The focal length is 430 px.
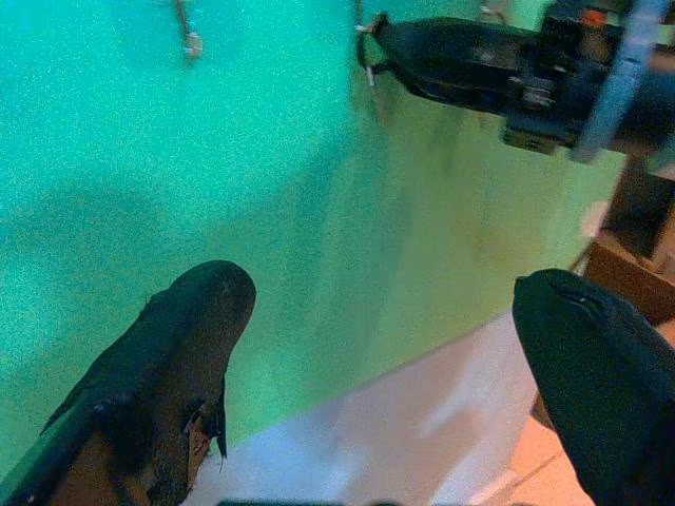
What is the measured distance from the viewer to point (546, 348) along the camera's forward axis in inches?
3.34

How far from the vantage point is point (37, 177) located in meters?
0.173

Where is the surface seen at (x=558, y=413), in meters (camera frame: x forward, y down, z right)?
(0.080, 0.030, 0.041)

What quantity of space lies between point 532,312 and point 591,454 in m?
0.030

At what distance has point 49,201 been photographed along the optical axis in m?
0.179

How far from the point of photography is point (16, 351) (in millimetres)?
202

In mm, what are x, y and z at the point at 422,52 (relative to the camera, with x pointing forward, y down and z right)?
(190, -89, 36)

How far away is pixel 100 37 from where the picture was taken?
161 millimetres

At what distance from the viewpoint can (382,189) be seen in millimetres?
275

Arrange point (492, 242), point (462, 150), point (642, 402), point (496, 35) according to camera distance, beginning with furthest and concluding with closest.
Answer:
point (492, 242) > point (462, 150) > point (496, 35) > point (642, 402)

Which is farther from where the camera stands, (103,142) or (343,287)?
(343,287)

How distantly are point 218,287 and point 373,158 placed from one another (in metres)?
0.192

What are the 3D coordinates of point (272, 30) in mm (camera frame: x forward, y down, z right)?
(193, -100, -31)

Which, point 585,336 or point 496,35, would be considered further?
point 496,35

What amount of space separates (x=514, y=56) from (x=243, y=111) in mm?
122

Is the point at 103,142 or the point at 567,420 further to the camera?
the point at 103,142

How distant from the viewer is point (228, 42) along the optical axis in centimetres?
18.5

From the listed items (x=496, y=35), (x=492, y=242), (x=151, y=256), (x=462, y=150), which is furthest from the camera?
(x=492, y=242)

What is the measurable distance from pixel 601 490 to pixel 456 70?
0.544ft

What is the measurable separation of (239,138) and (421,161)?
124 mm

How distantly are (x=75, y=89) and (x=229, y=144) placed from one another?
67mm

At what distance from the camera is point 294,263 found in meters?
0.268

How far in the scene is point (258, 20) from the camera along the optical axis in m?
0.188
